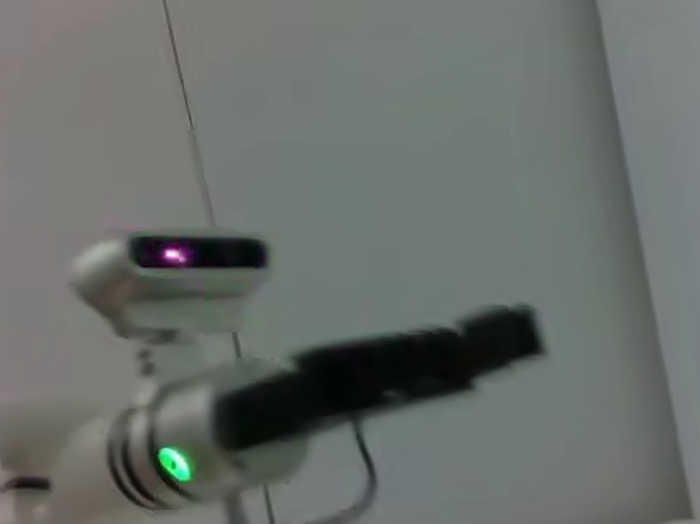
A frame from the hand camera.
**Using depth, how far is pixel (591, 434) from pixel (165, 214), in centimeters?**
Approx. 41.3 centimeters.

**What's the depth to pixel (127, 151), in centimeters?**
Approx. 75.4 centimeters.

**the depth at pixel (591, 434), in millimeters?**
Approx. 840 millimeters.

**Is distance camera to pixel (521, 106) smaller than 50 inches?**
Yes.

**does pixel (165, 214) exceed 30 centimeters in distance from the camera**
Yes.

